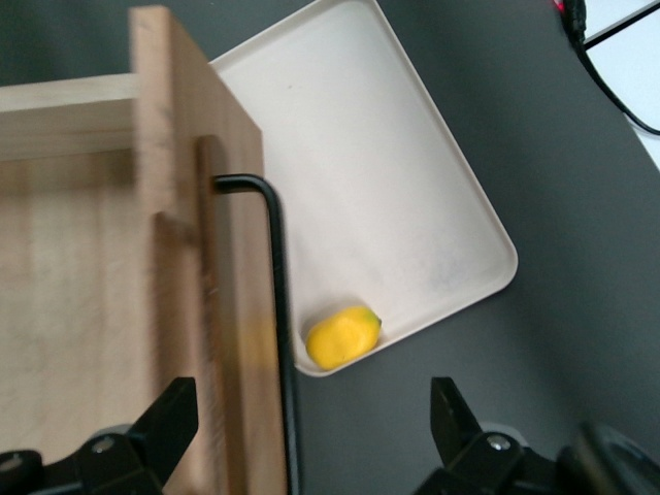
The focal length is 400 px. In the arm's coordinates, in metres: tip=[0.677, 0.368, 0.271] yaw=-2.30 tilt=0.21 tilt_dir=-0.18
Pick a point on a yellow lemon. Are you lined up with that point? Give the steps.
Yellow lemon: pixel (344, 335)
Going straight down, the gripper lands at: (355, 312)
Error right in the image ≈ -0.010 m
Error up in the image ≈ -0.022 m
Image right, in the arm's axes = (cos(yaw), sin(yaw)) = (cos(-2.30), sin(-2.30)) = (-0.666, -0.746)
Image up, in the arm's axes = (-sin(yaw), cos(yaw)) = (0.746, -0.666)
Move = error right × image right + error up × image up = -0.010 × (-0.666, -0.746) + (-0.022) × (0.746, -0.666) = (-0.010, 0.022) m
Goal = tip + move = (0.677, 0.368) + (-0.010, 0.022) = (0.667, 0.390) m
Distance to move = √((-0.010)² + 0.022²) = 0.024 m
Lined up (within 0.02 m)? 0.024 ≥ 0.02, so no
